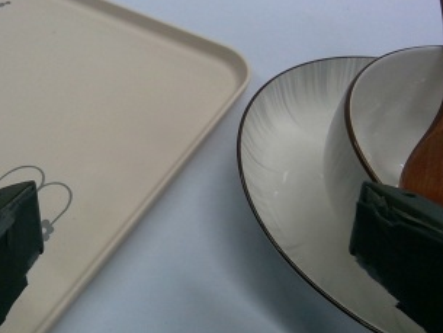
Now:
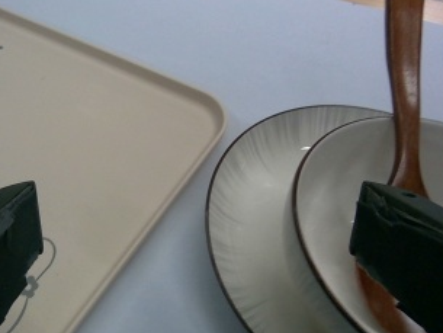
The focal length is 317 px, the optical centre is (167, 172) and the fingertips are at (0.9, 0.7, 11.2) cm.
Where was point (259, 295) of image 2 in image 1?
[299, 237]
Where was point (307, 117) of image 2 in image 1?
[335, 67]
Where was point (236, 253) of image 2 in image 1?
[271, 198]
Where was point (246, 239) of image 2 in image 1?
[278, 186]
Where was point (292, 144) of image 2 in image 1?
[319, 95]
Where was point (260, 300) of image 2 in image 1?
[300, 241]
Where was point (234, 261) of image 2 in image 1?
[270, 204]
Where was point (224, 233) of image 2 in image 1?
[258, 178]
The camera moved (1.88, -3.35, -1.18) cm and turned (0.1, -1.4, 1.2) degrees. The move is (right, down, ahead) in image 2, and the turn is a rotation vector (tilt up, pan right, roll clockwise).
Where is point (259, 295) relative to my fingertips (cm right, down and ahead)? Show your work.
Match in image 1: (299, 237)
Lens distortion: small
With the camera's turn undone = (299, 237) rotated by (-0.1, 1.4, -1.2) degrees = (310, 235)
Parallax in y = 235 − 295 = -60 px
Pixels from centre = 235 − 172 = 63 px
Depth = (focal length × move down − pixels from centre × move ahead) ÷ parallax = (317 × (-3.35) − 63 × (-1.18)) ÷ (-60) = (-1061.95 − (-74.34)) ÷ (-60) = -987.61 ÷ (-60) = 16.5 cm
Right of the camera = (x − centre x) × depth ÷ focal length = (259 − 167) × 16.5 ÷ 317 = 4.8 cm
Down from the camera = (y − centre y) × depth ÷ focal length = (295 − 172) × 16.5 ÷ 317 = 6.4 cm
Offset = (right, down, depth) − fingertips = (4.8, 6.4, 16.5) − (0.9, 0.7, 11.2) = (3.9, 5.7, 5.3) cm
Between the fingers? no
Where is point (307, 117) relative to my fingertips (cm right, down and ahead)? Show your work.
Match in image 1: (335, 67)
Lens distortion: small
With the camera's turn undone = (335, 67) rotated by (-0.1, 1.4, -1.2) degrees = (343, 63)
Parallax in y = 63 − 117 = -54 px
Pixels from centre = 63 − 172 = -109 px
Depth = (focal length × move down − pixels from centre × move ahead) ÷ parallax = (317 × (-3.35) − (-109) × (-1.18)) ÷ (-54) = (-1061.95 − 128.62) ÷ (-54) = -1190.57 ÷ (-54) = 22.0 cm
Right of the camera = (x − centre x) × depth ÷ focal length = (307 − 167) × 22.0 ÷ 317 = 9.7 cm
Down from the camera = (y − centre y) × depth ÷ focal length = (117 − 172) × 22.0 ÷ 317 = -3.8 cm
Offset = (right, down, depth) − fingertips = (9.7, -3.8, 22.0) − (0.9, 0.7, 11.2) = (8.8, -4.5, 10.8) cm
Between the fingers? no
